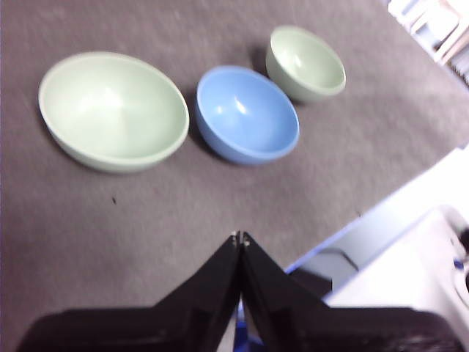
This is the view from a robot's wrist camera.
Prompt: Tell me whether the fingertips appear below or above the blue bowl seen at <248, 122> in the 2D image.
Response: below

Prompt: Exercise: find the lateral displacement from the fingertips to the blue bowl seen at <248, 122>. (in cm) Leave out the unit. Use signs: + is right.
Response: +1.0

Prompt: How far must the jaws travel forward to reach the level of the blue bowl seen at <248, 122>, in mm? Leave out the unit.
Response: 351

